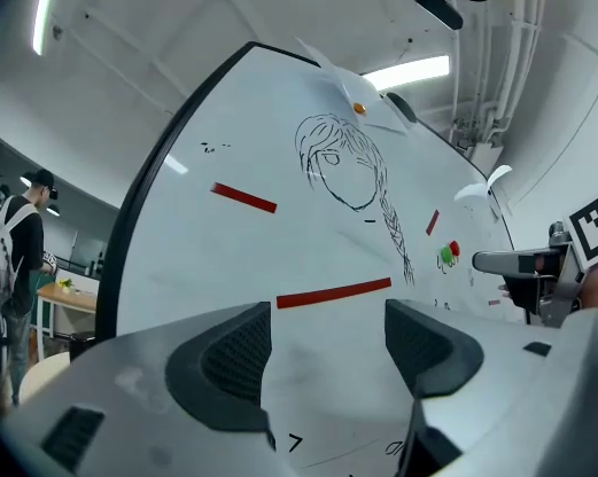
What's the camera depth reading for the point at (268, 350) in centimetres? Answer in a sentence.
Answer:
The picture puts the point at (268, 350) at a depth of 9.0 cm.
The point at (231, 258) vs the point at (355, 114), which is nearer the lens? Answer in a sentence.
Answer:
Between the point at (231, 258) and the point at (355, 114), the one closer to the camera is the point at (231, 258).
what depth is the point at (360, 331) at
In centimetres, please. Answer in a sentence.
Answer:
The point at (360, 331) appears at a camera distance of 15.5 cm.
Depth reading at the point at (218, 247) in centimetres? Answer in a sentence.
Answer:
The point at (218, 247) appears at a camera distance of 14.2 cm.
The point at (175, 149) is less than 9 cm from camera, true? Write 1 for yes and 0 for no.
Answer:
0
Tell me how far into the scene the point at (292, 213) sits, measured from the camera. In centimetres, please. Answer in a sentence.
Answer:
The distance between the lens and the point at (292, 213) is 17.1 cm.
